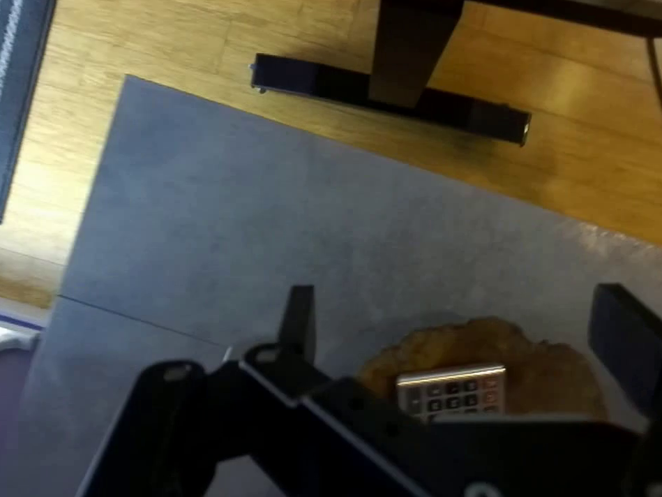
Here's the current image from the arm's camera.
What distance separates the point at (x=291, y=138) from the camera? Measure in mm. 500 mm.
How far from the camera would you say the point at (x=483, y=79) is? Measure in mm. 1205 mm.
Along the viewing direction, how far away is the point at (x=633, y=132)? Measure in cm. 119.7 cm.
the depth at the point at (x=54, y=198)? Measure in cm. 125.9 cm.
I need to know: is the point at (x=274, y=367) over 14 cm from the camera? No.
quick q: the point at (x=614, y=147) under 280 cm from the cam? Yes.
